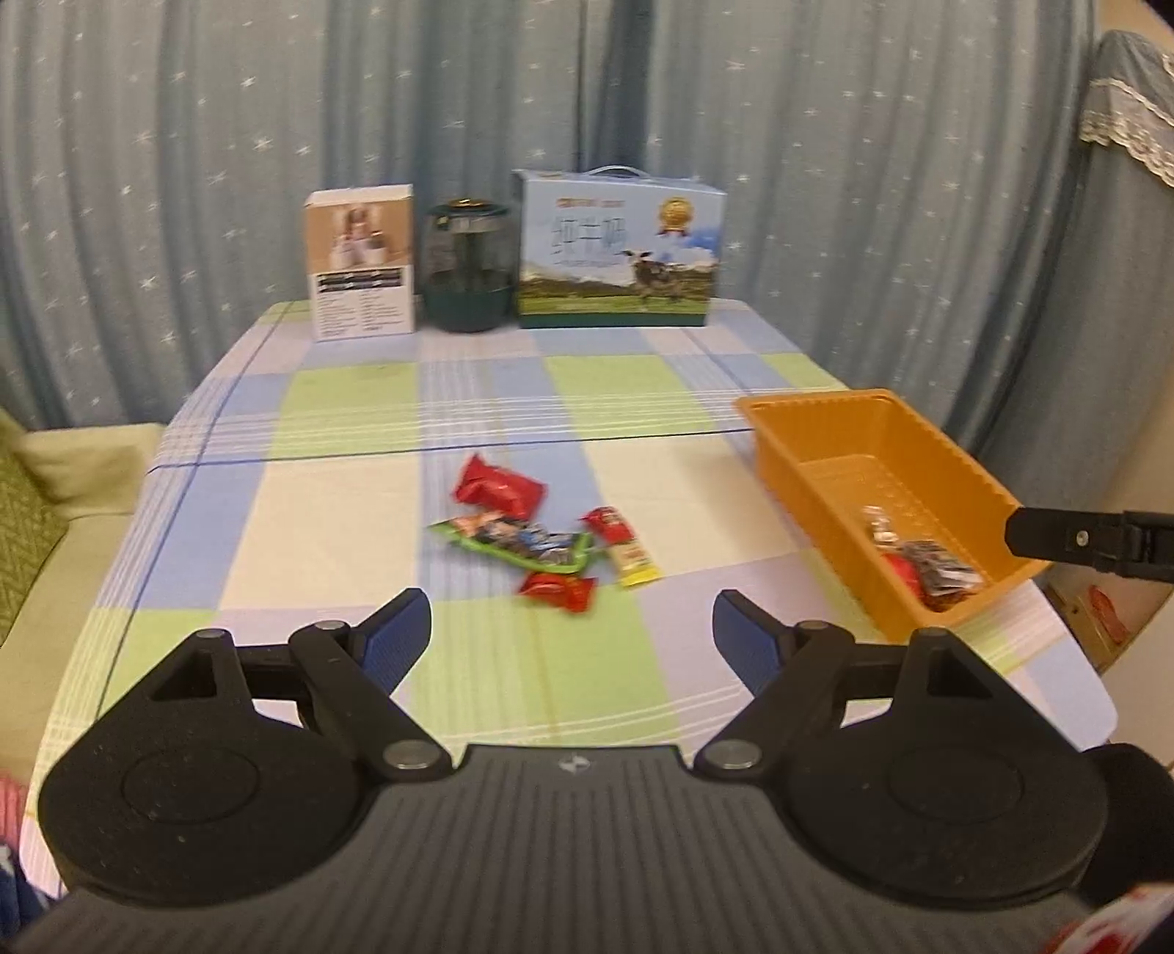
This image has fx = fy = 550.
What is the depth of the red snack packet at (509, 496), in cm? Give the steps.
Actual span: about 6.3 cm
Edge pixels: (462, 475), (537, 509)
Span in pixels = sqrt((537 - 462)^2 + (509 - 475)^2) = 82 px
Distance from the camera = focal length * actual span / span in pixels = 550 * 6.3 / 82 = 42.3 cm
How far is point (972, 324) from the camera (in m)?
1.01
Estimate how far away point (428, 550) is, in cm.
38.4
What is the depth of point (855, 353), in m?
1.18
